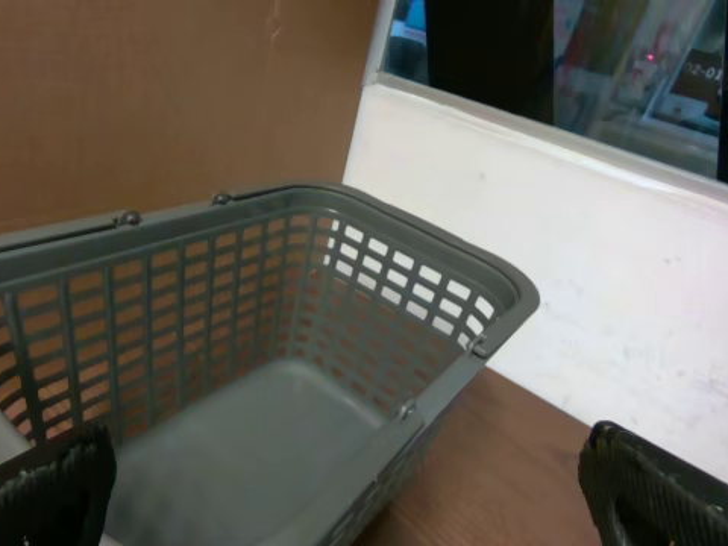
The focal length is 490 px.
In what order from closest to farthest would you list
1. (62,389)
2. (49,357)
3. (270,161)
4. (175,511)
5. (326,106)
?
1. (49,357)
2. (62,389)
3. (175,511)
4. (270,161)
5. (326,106)

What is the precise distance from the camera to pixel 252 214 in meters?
0.519

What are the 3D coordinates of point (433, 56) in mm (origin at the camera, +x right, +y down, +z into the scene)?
(107, -338, 773)

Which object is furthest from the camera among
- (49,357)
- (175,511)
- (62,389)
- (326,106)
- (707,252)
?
(326,106)

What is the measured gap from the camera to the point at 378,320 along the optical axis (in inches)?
22.98

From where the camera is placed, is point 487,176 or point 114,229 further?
point 487,176

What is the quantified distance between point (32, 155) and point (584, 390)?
2.483 feet

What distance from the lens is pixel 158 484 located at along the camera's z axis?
47.4cm

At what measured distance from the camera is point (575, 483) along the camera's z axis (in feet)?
2.098

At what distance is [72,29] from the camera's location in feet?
1.398

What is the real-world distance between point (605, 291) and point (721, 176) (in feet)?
0.630

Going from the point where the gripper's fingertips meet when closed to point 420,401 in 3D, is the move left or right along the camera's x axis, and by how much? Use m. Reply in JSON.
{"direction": "right", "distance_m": 0.038}

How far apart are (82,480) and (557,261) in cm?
71.2

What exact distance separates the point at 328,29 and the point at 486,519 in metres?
0.667

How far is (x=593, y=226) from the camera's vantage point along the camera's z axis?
67.6 centimetres

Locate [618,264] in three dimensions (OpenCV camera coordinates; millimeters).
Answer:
(340, -11, 670)

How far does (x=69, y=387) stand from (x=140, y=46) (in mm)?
335

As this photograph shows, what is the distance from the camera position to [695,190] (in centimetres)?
61.2

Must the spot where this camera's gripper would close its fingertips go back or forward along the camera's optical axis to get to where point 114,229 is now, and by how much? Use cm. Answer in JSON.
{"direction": "forward", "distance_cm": 29.0}

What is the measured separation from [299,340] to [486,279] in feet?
0.895

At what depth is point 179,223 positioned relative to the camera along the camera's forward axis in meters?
0.439

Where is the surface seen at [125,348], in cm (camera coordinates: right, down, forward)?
(-21.7, 6.8, 43.7)

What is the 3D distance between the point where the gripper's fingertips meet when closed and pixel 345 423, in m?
0.528

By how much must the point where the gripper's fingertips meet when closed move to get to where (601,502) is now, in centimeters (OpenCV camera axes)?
(4.7, 0.8, -0.5)

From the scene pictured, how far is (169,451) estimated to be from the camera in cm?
50.8

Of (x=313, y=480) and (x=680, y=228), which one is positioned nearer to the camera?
(x=313, y=480)

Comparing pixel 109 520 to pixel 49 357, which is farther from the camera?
pixel 109 520
